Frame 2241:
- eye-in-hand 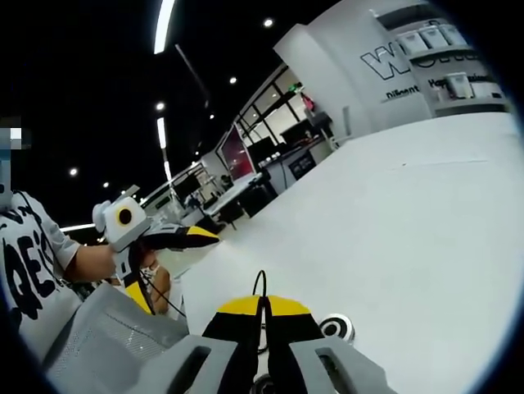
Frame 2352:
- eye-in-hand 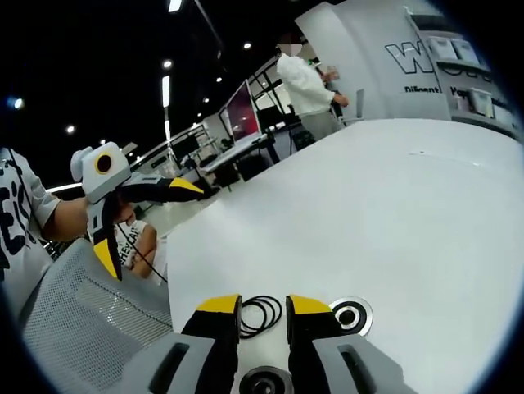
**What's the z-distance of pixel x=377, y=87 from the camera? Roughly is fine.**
Pixel x=377, y=87 has a depth from the camera of 138cm.

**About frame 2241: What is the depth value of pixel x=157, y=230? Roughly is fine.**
Relative to the camera, pixel x=157, y=230 sits at a depth of 24cm.

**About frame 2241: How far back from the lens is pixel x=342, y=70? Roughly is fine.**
The distance from the camera to pixel x=342, y=70 comes out to 155cm.

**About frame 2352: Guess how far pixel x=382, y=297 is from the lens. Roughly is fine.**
From the lens, pixel x=382, y=297 is about 11cm away.

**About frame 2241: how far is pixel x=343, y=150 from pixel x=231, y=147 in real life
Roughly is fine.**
The straight-line distance between pixel x=231, y=147 and pixel x=343, y=150 is 59cm.

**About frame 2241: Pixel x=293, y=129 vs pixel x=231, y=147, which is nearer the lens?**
Between pixel x=293, y=129 and pixel x=231, y=147, the lens is nearest to pixel x=231, y=147.

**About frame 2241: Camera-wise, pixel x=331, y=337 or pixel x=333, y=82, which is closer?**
Measured from the camera, the closer of pixel x=331, y=337 and pixel x=333, y=82 is pixel x=331, y=337.

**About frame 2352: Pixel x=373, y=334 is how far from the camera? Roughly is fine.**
Measured from the camera, pixel x=373, y=334 is 9cm away.

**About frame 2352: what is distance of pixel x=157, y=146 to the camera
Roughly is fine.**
Seen from the camera, pixel x=157, y=146 lies at a depth of 438cm.

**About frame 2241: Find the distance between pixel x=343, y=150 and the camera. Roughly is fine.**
The distance between the lens and pixel x=343, y=150 is 84cm.

